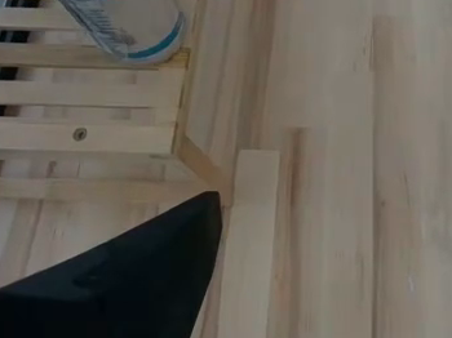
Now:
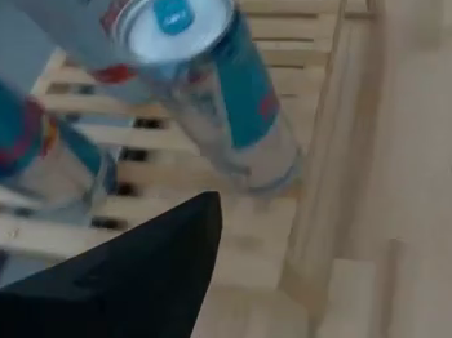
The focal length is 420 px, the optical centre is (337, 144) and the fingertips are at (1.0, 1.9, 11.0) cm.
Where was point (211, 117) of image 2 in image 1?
out of view
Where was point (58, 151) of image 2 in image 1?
out of view
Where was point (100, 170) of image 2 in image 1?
out of view
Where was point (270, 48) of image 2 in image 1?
out of view
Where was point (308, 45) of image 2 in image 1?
out of view
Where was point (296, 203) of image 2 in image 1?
[185, 71]
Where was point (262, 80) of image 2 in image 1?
out of view
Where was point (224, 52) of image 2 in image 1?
out of view
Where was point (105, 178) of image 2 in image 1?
out of view
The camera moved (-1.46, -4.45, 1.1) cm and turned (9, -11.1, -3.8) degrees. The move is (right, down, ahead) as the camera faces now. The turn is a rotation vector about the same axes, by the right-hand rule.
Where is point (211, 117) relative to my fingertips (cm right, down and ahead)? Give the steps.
Match in image 1: out of view, so can't triangulate
Depth by eye ≈ 19.1 cm
Right of the camera = (x - centre x) × depth / focal length = (211 - 337) × 19.1 / 420 = -5.7 cm
Down from the camera = (y - centre y) × depth / focal length = (117 - 144) × 19.1 / 420 = -1.2 cm
From the fingertips = (right, down, depth) - fingertips = (-5.7, -1.2, 19.1) - (1.0, 1.9, 11.0) = (-6.7, -3.1, 8.1) cm
Would closing now pinch that exact spot? no
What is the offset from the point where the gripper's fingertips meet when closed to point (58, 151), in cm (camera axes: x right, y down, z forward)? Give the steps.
Match in image 1: out of view, so can't triangulate
Depth by eye ≈ 24.4 cm
Right of the camera ≈ -16.4 cm
Down from the camera ≈ 0.4 cm
From the fingertips = (right, down, depth) - fingertips = (-16.4, 0.4, 24.4) - (1.0, 1.9, 11.0) = (-17.4, -1.5, 13.4) cm
Would closing now pinch that exact spot? no
